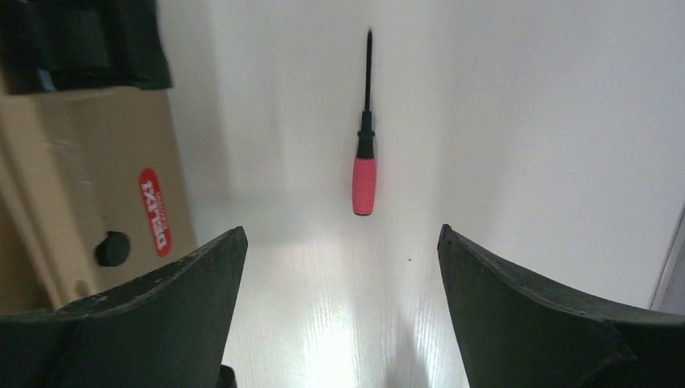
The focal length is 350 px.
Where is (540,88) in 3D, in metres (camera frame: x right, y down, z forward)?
(0.170, -0.092, 0.301)

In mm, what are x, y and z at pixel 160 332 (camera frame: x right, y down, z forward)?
(-43, 32, 79)

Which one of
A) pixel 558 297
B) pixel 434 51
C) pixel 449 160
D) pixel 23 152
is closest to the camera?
pixel 558 297

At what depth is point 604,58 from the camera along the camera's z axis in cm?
29.0

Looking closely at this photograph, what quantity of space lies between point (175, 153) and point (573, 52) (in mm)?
362

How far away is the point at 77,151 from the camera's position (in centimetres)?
17.7

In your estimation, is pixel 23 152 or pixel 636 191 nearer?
pixel 23 152

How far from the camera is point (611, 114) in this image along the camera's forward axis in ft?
1.005

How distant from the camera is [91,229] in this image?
0.608ft

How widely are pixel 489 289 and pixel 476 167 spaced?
25.4cm

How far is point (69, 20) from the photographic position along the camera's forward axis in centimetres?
16.9

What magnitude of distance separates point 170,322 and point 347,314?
13.29 inches

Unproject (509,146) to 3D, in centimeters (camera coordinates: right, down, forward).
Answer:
(15.1, -4.4, 32.1)

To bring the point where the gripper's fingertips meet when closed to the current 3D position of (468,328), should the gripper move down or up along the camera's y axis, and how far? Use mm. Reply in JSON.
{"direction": "down", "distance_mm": 27}

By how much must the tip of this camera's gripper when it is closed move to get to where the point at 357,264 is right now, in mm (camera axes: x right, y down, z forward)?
(14, 59, 225)

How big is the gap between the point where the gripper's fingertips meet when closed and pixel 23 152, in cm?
15.3

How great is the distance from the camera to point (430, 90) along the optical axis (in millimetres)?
306

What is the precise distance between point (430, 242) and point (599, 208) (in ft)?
0.548

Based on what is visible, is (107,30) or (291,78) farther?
(291,78)

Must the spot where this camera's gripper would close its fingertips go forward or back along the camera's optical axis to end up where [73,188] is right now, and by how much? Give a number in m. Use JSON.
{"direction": "forward", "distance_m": 0.024}

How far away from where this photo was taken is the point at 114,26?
164mm

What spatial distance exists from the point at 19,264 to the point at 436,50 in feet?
1.553

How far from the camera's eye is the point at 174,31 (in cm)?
29.8

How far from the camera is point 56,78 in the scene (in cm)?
16.8

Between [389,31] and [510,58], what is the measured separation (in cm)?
10.6

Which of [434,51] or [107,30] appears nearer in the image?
[107,30]

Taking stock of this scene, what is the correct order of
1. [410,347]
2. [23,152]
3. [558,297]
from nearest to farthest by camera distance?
[558,297] < [23,152] < [410,347]
